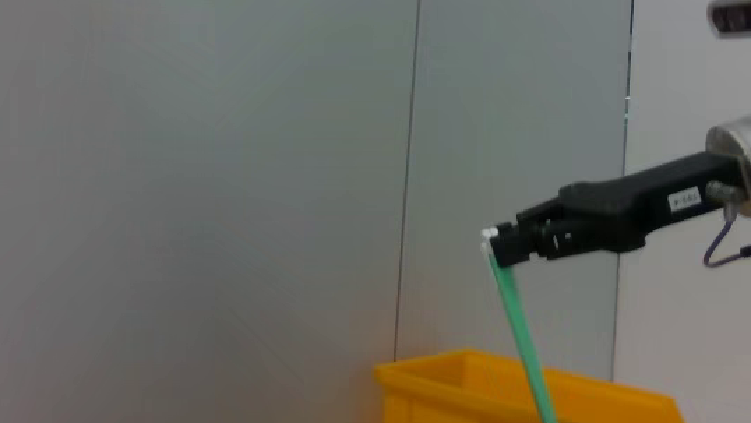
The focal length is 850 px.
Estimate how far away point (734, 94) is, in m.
0.966
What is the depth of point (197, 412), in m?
0.595
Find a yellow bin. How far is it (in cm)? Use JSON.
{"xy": [464, 395], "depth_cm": 63.0}
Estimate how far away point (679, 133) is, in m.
1.002
